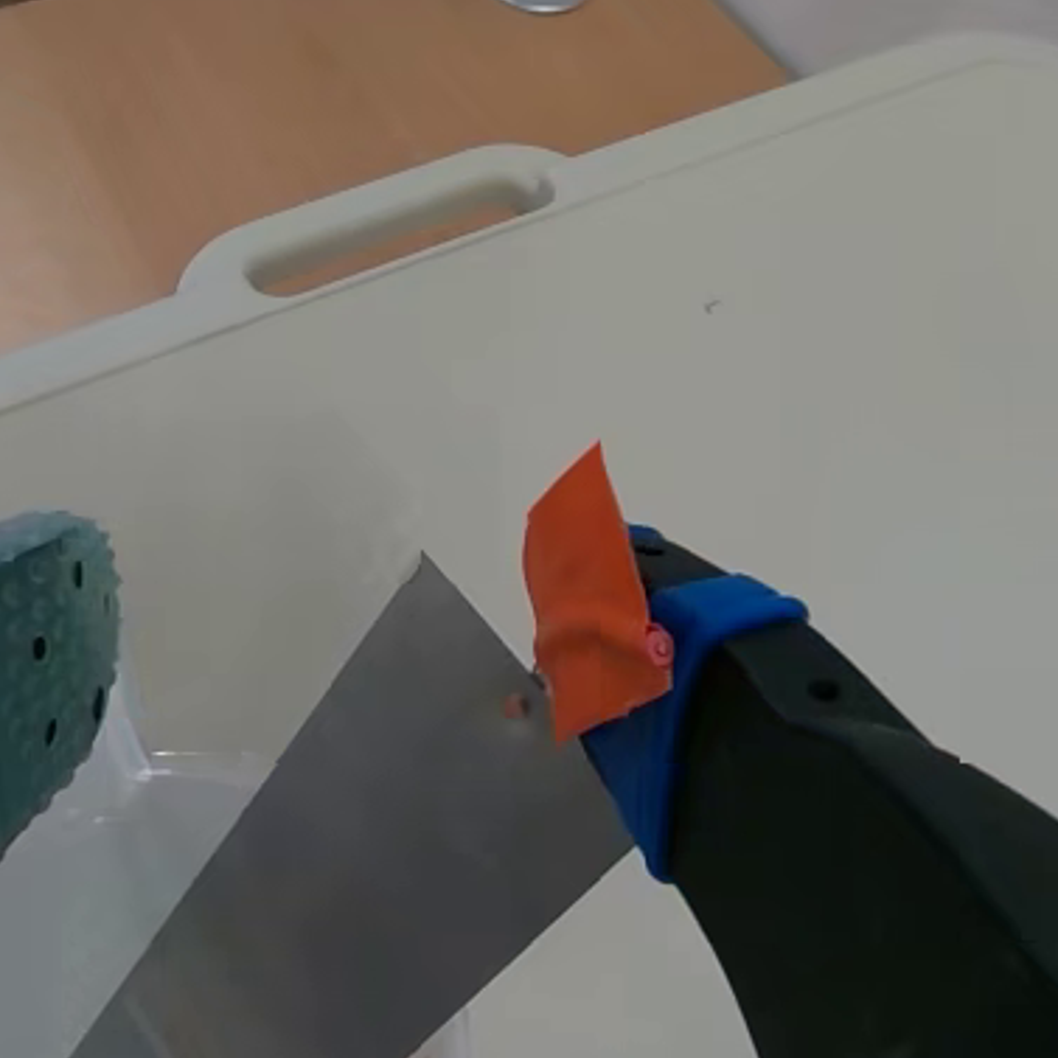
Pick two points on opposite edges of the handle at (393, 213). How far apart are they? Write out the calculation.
Physical span ≈ 13.0 cm
Edges: (183, 278), (561, 163)
Span in the image = √((561 − 183)² + (278 − 163)²) = 395 px
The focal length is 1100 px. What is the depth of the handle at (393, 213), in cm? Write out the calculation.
Depth = focal length × physical span ÷ span in the image = 1100 × 13.0 ÷ 395 = 36.2 cm
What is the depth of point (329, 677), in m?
0.275
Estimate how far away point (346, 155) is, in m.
0.679
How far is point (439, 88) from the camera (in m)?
0.711
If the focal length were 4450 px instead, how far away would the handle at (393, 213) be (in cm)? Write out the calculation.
Depth = focal length × physical span ÷ span in the image = 4450 × 13.0 ÷ 395 = 146.5 cm
